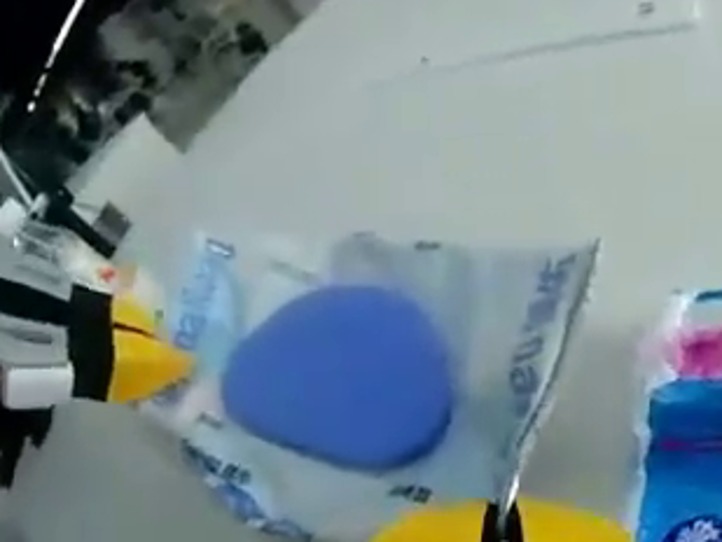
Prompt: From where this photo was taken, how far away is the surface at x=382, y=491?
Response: 16.0 cm.

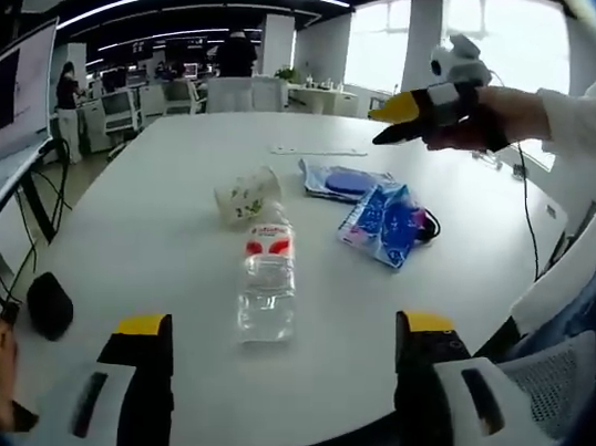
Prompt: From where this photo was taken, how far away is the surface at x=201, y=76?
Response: 273.2 cm.

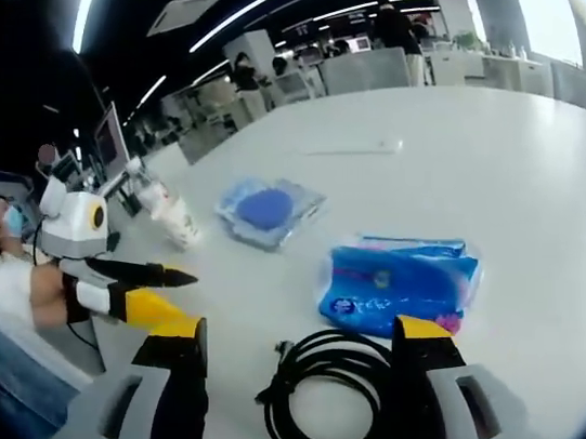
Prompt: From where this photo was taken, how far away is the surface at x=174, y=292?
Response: 29.6 cm.

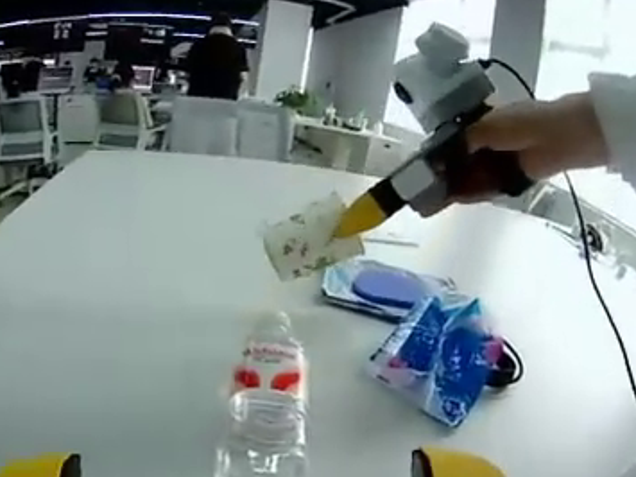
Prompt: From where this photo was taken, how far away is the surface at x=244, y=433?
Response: 19.4 cm.

